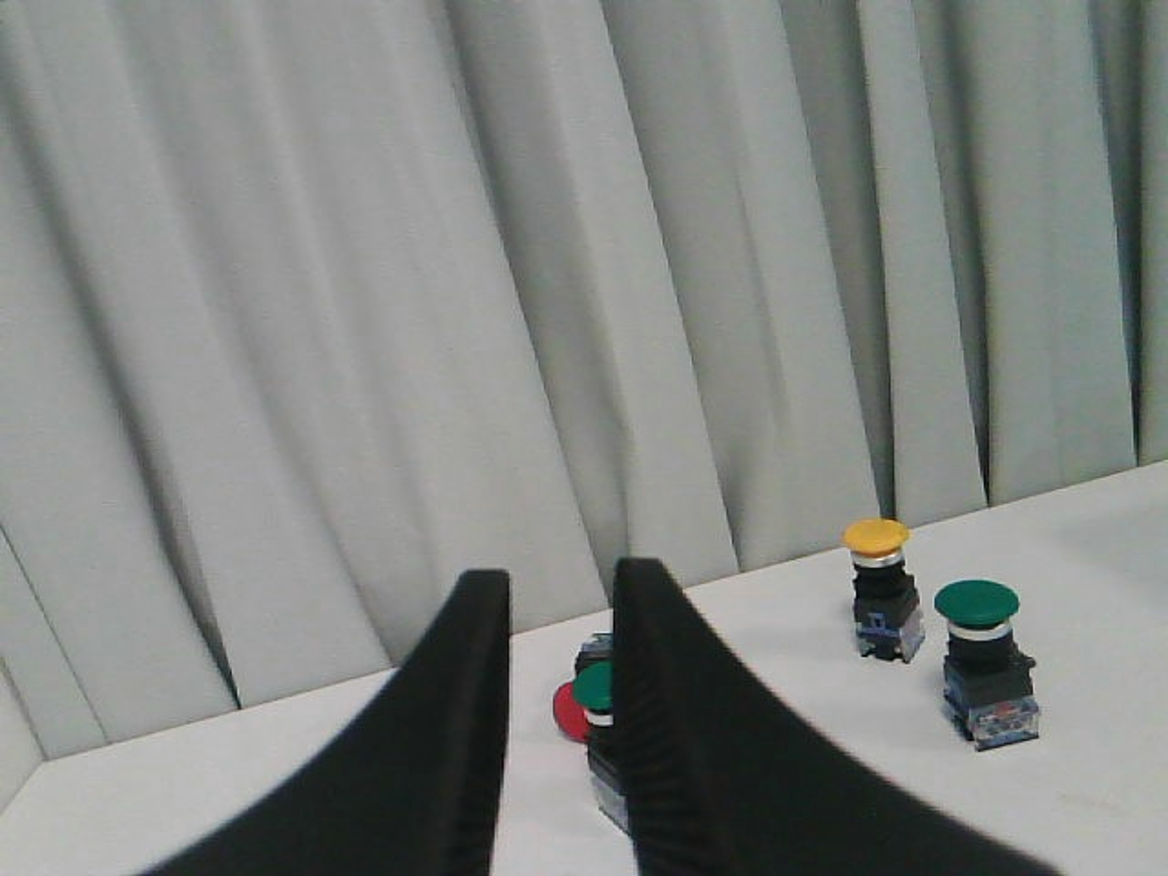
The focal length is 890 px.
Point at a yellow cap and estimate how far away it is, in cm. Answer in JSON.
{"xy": [873, 537], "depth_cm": 53.0}
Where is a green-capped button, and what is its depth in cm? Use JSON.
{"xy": [971, 603], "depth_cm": 44.1}
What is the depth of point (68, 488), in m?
0.60
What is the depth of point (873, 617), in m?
0.54
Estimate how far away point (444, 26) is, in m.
0.58
